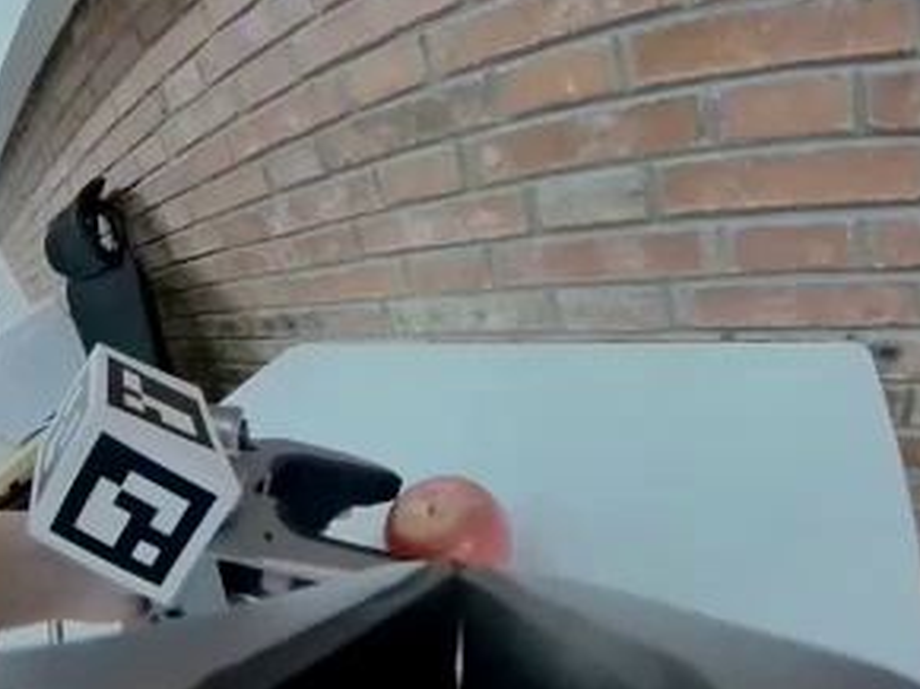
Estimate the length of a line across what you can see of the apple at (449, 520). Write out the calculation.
Actual size ~ 7.0 cm
Edge pixels: (388, 520), (506, 520)
Apparent size = 506 - 388 = 118 px
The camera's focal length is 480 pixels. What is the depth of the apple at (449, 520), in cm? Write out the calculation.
Depth = focal length * actual size / apparent size = 480 * 7.0 / 118 = 28.5 cm
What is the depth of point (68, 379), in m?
0.973
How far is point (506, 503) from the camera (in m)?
0.369
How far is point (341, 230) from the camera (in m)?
0.603
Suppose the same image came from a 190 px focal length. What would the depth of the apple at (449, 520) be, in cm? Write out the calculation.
Depth = focal length * actual size / apparent size = 190 * 7.0 / 118 = 11.3 cm
